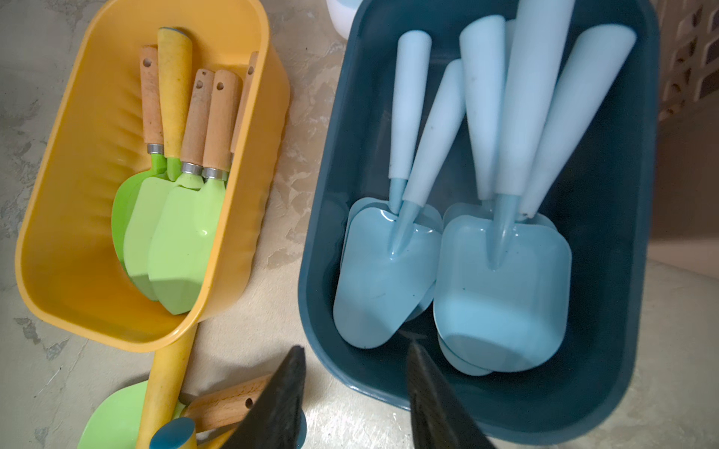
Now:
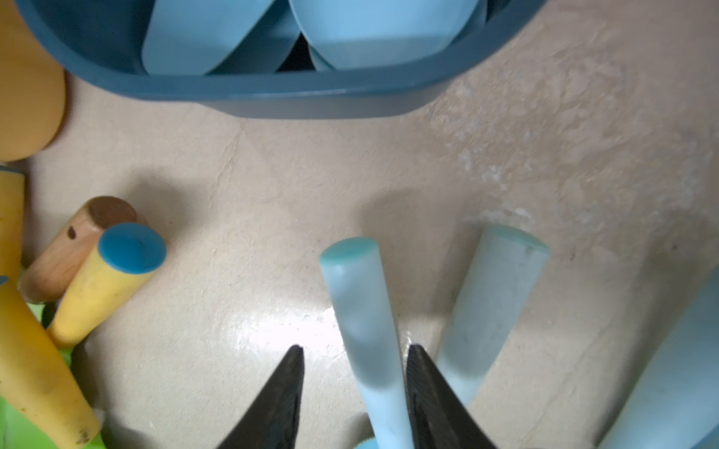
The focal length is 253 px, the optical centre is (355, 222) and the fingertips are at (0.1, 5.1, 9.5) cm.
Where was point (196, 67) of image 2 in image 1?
[371, 339]
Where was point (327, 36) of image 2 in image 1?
[452, 327]
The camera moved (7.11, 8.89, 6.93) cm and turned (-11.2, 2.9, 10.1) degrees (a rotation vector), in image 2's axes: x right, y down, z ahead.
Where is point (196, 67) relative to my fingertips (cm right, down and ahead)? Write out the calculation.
Match in image 1: (371, 339)
Lens distortion: small, but non-square pixels can throw off triangulation
Depth by eye ≈ 9.7 cm
Right of the camera ≈ -6.1 cm
Down from the camera ≈ -5.6 cm
From the fingertips = (right, down, depth) - fingertips = (-6.1, -5.6, 9.7) - (0.1, 5.1, 9.5) = (-6.2, -10.7, 0.2) cm
Would the fingertips close on that exact spot? no
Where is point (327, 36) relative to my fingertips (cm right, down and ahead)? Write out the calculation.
Match in image 1: (452, 327)
Lens distortion: small, but non-square pixels can throw off triangulation
Depth by eye ≈ 9.9 cm
Right of the camera ≈ -1.1 cm
Down from the camera ≈ -6.8 cm
From the fingertips = (right, down, depth) - fingertips = (-1.1, -6.8, 9.9) - (0.1, 5.1, 9.5) = (-1.2, -11.9, 0.4) cm
Would the fingertips close on that exact spot? no
